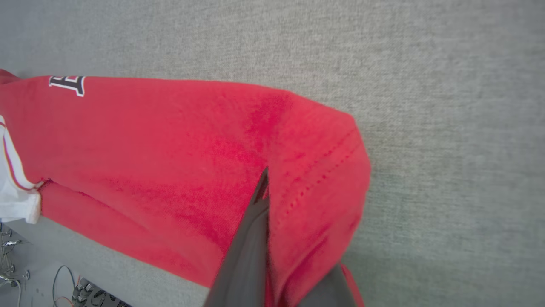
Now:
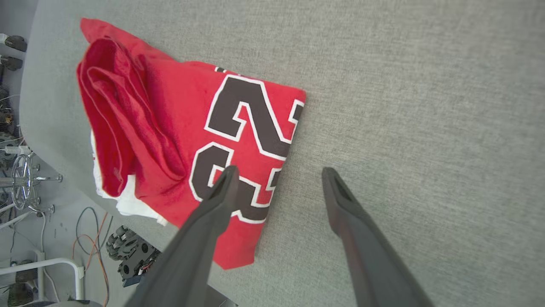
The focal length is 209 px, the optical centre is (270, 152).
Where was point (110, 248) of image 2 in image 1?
[76, 302]
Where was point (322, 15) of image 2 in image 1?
out of view
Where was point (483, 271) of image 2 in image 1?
[382, 213]
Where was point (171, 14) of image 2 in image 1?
[70, 34]
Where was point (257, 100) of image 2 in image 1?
moved
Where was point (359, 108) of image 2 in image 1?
[226, 71]
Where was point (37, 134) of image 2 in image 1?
out of view
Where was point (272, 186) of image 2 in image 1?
moved
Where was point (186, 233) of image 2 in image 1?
on the gripper
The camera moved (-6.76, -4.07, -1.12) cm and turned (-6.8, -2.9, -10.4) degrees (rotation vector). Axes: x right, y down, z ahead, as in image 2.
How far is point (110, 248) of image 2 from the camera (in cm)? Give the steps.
In image 1: (76, 302)
Lens distortion: too large to triangulate
Depth by eye ≈ 53.2 cm
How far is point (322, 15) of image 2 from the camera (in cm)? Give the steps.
In image 1: out of view, so can't triangulate
Depth by eye ≈ 14.5 cm
